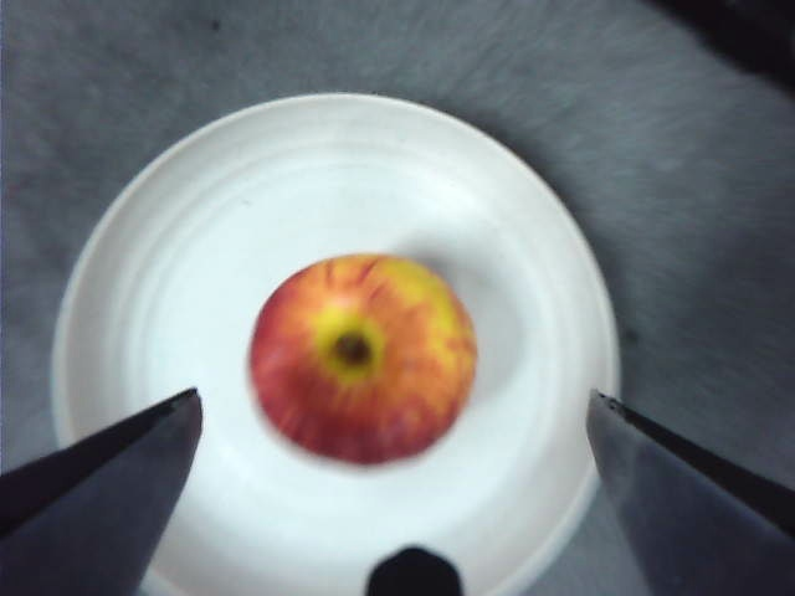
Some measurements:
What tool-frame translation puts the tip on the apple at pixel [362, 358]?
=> left 1.2 cm, up 0.2 cm and forward 2.1 cm
